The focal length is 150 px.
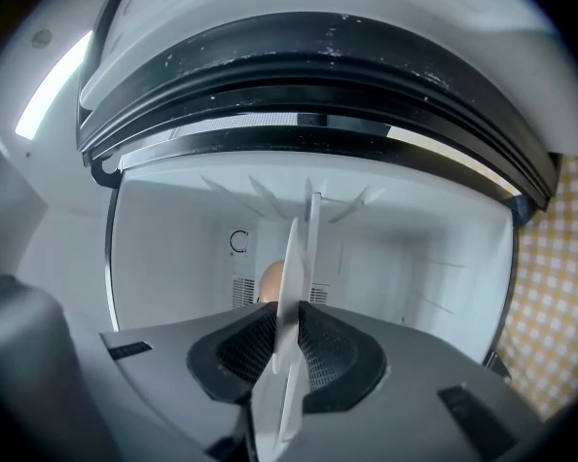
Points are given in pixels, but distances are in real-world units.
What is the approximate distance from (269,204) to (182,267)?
0.170 m

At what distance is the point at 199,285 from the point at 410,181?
31.4cm

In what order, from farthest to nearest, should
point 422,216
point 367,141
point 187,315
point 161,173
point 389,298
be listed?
point 389,298 → point 187,315 → point 422,216 → point 161,173 → point 367,141

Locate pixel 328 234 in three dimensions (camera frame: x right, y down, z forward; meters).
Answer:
(0.076, 0.008, 0.280)

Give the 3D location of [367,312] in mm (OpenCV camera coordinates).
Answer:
(160, 167, 258)

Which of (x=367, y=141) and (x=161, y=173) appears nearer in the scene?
(x=367, y=141)

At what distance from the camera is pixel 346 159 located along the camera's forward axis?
0.078 metres

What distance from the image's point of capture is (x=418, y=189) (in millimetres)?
80

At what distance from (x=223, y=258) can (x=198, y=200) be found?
6.28 inches

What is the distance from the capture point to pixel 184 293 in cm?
19.8

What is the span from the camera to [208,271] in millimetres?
255

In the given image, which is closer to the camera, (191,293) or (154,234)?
(154,234)

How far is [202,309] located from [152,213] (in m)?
0.198

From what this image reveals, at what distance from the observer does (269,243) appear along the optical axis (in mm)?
289

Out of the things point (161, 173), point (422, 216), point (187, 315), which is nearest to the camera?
point (161, 173)

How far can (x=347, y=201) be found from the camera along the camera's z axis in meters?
0.122

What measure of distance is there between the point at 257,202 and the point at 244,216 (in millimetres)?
127

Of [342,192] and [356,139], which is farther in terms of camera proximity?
[342,192]

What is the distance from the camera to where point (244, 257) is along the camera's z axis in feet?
0.965

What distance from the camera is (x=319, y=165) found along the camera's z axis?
0.081 meters

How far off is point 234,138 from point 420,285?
0.331m

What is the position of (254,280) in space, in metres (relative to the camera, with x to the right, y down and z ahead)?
(-0.071, 0.102, 0.288)

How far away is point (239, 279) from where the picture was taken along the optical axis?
0.960ft
